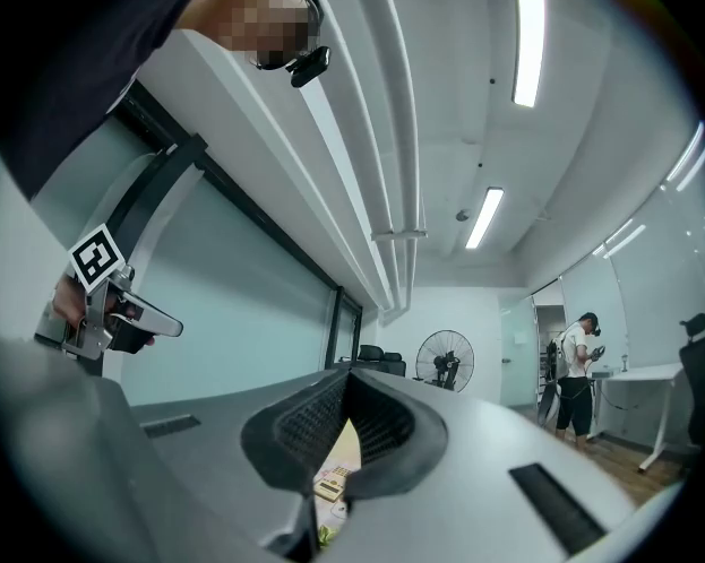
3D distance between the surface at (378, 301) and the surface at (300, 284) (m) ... 1.45
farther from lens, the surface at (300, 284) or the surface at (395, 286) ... surface at (395, 286)
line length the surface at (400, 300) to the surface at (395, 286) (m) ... 0.62
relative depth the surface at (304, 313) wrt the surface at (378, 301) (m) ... -1.14
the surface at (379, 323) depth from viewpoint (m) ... 2.67
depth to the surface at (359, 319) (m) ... 2.46
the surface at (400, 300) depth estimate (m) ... 2.71
